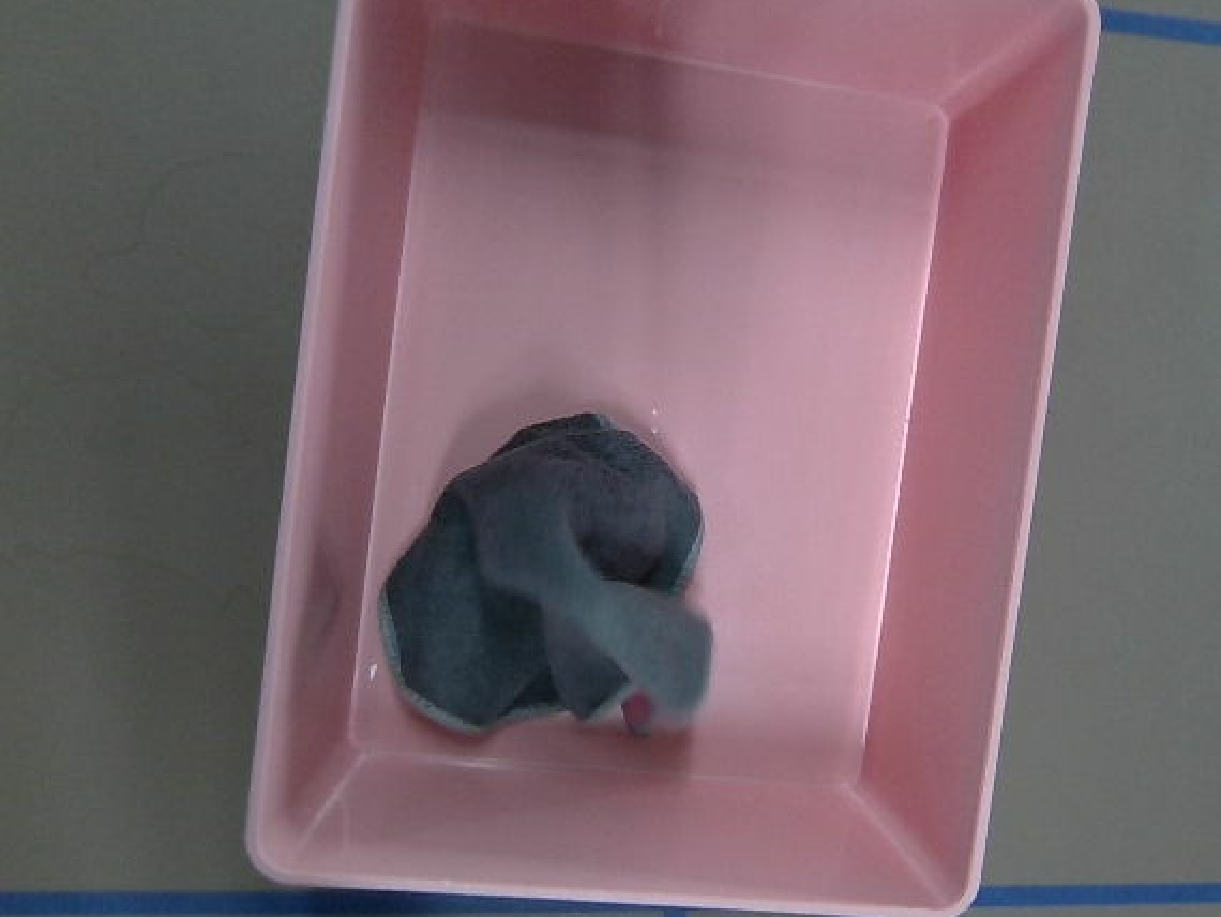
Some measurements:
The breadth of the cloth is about 12.1 centimeters.
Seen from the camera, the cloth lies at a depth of 33.6 centimeters.
